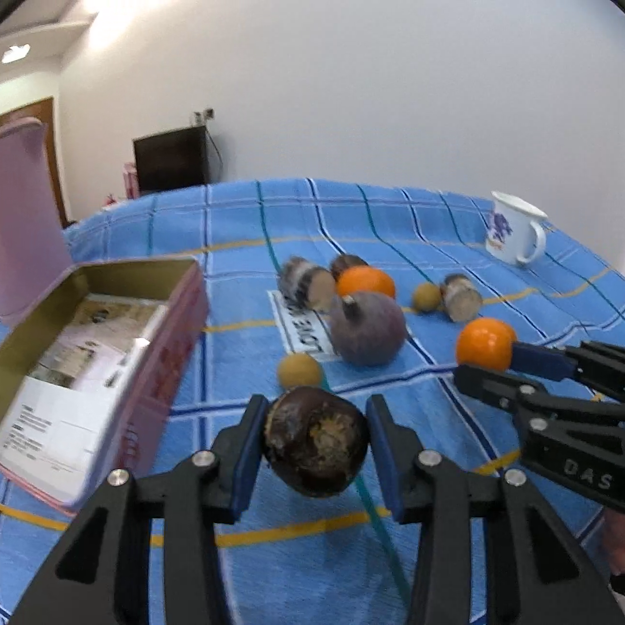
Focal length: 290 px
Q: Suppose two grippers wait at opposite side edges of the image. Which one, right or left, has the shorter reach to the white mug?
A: Right
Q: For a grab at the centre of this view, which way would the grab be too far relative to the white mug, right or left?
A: Left
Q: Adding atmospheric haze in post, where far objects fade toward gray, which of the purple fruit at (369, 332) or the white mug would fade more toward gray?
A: The white mug
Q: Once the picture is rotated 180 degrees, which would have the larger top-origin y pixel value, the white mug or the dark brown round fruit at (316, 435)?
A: The white mug
